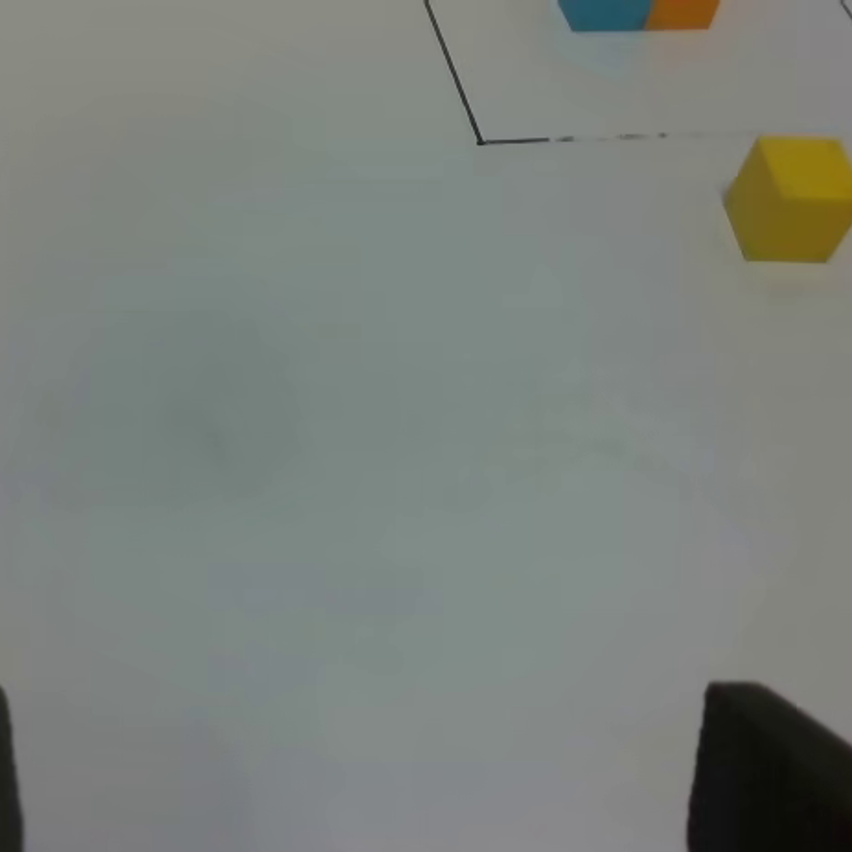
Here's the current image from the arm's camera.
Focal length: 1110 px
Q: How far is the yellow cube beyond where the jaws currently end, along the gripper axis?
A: roughly 0.377 meters
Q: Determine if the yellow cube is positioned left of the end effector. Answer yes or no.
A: no
